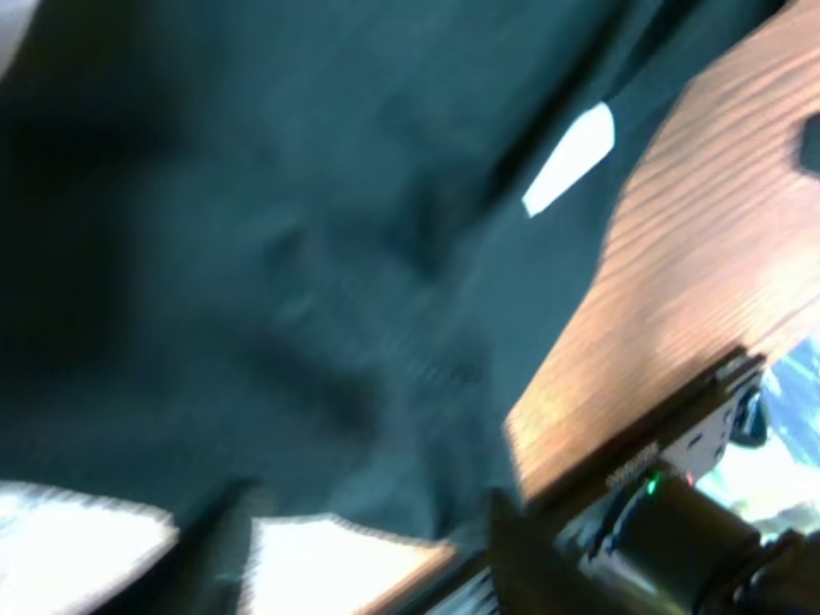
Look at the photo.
In this wrist-cam shot, should you move up or down to point straight at the white tag?
=> up
Determine the left-right offset of the white tag from the fingertips. (Unit: centimeters) Just the number. Use signs: + is right.
=> 8.7
depth from camera for the white tag
(Unit: centimeters) Just the number.
=> 22.5
